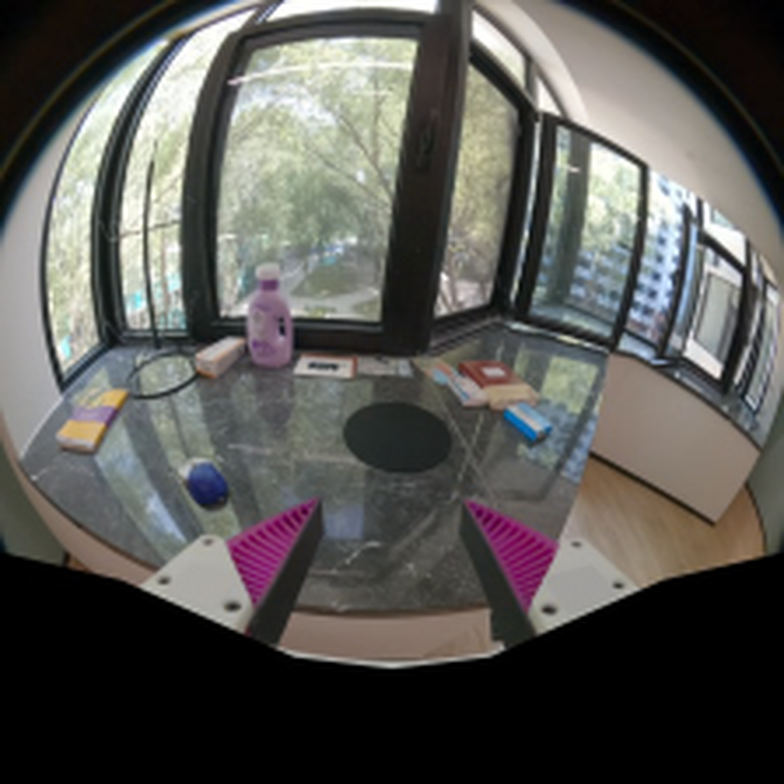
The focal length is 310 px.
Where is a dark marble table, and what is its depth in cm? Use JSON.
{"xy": [334, 491], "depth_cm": 47.3}
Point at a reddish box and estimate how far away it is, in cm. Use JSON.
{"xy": [481, 376], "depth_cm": 81.6}
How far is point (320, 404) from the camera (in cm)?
67.7
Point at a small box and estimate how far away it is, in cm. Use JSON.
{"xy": [218, 355], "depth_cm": 71.8}
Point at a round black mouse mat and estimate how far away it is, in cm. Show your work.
Position in the image: (393, 435)
Edge pixels: (344, 437), (449, 437)
Size in pixels = 449 − 344 = 105 px
True size ≈ 21.5 cm
Depth = focal length × true size ÷ size in pixels = 310 × 21.5 ÷ 105 = 63.5 cm
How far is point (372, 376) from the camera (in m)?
0.815
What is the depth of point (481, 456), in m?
0.586
